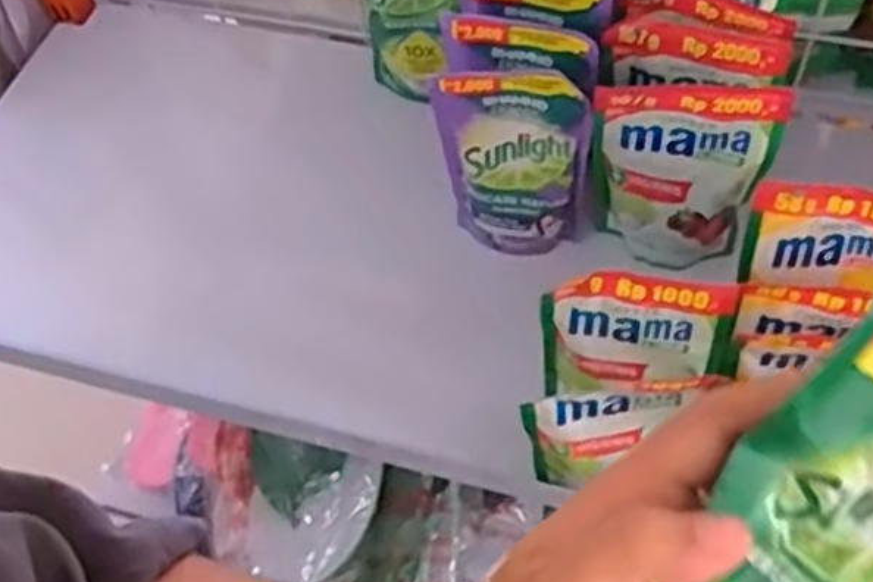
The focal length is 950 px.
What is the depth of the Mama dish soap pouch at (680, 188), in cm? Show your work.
Edges: (592, 112), (792, 112)
True size: about 11.0 cm
Size in the image = 792 - 592 = 200 px
Depth = focal length * true size / size in the image = 950 * 11.0 / 200 = 52.2 cm
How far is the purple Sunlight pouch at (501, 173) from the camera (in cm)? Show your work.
Edges: (512, 70), (512, 254)
True size: about 10.4 cm
Size in the image = 254 - 70 = 184 px
Depth = focal length * true size / size in the image = 950 * 10.4 / 184 = 53.7 cm
